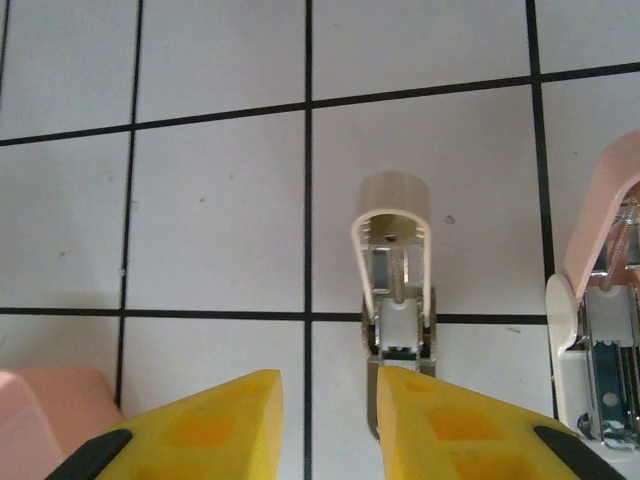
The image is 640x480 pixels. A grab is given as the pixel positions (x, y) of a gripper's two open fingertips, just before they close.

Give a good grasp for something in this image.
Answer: [[340, 252], [452, 275]]

